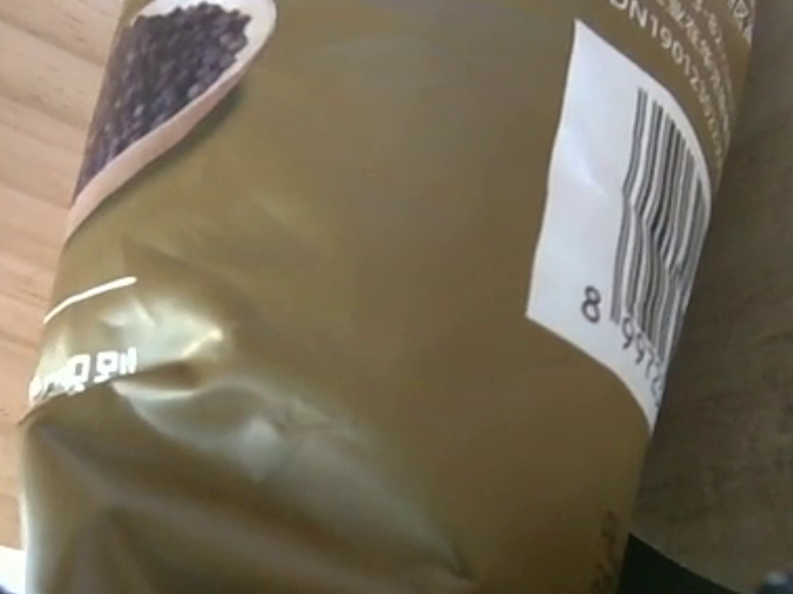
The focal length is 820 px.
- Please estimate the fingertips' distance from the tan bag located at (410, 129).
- About 81 millimeters
